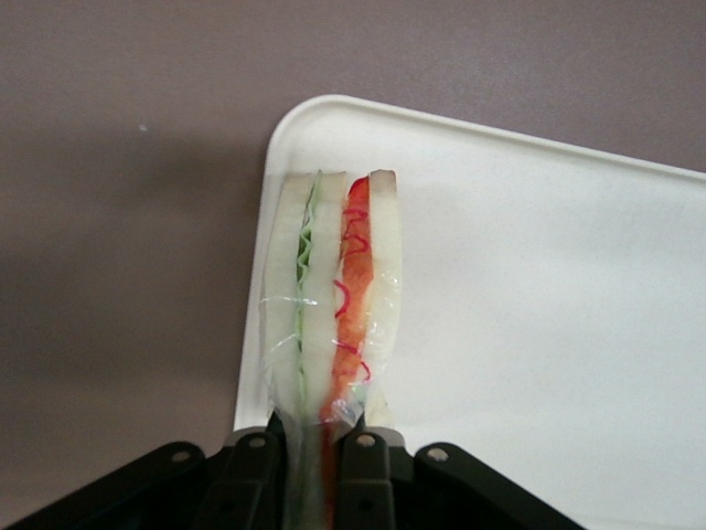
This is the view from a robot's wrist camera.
Could you check which is nearer to the camera, the spot at 642,135 or the spot at 490,477? Format: JSON
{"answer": "spot at 490,477"}

Say how far the spot at 490,477 is from the spot at 209,98. Answer in centimeters. Format: JSON
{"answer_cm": 21.1}

Would you say the spot at 475,313 lies more than 40 centimeters from where the camera is? Format: JSON
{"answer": false}

does the spot at 151,379 exceed 40 centimeters in distance from the camera
Format: JSON
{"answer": false}

what depth is the spot at 25,59 at
Answer in centimeters. Format: JSON
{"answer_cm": 21.0}

What's the depth of the spot at 125,389 in this frame? Answer in centimeters. Format: JSON
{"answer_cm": 27.1}

